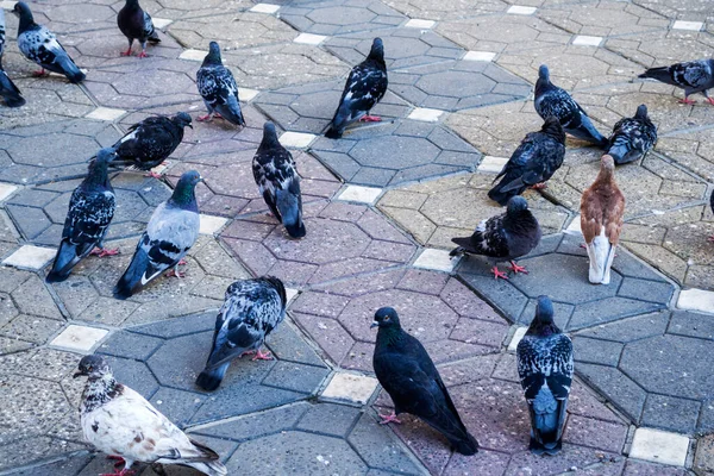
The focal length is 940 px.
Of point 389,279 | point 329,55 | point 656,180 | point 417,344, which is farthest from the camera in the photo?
point 329,55

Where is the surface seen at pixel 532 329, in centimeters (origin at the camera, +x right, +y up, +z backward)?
(83, -43, -447)

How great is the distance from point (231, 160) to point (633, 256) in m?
2.92

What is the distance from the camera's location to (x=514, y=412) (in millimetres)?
4469

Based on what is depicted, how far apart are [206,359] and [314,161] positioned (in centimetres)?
242

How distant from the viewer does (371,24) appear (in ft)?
30.8

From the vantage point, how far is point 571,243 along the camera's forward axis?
5.89m

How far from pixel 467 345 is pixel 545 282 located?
2.70ft

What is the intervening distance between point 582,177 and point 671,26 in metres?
3.49

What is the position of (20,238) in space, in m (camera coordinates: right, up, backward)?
(-2.08, 0.00, -5.84)

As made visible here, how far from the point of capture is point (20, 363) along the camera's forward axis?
474cm

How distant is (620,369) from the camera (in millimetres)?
4746

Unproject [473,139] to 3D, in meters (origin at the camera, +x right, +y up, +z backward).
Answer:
(0.88, 0.74, -7.14)

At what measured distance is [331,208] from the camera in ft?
20.5

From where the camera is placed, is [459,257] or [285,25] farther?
[285,25]

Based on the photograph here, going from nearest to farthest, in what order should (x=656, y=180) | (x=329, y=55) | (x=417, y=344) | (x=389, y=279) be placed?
(x=417, y=344), (x=389, y=279), (x=656, y=180), (x=329, y=55)

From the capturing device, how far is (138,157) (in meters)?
6.44

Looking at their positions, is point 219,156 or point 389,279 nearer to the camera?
point 389,279

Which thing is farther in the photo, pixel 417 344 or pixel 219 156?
pixel 219 156

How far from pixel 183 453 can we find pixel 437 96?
4708 mm

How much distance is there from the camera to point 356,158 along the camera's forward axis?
22.6ft

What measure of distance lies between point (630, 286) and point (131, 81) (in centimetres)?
468

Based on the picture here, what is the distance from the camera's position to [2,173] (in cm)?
661
